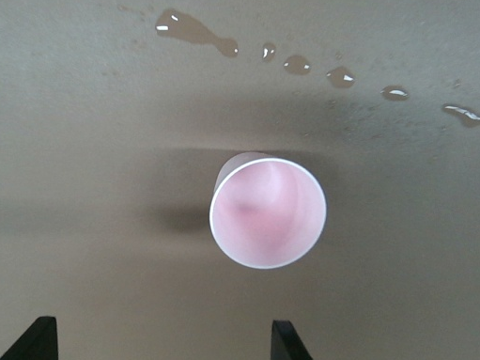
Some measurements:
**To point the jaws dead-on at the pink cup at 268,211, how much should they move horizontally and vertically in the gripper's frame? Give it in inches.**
right by 3.1 inches; up by 1.6 inches

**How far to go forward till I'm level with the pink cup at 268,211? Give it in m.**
0.157 meters

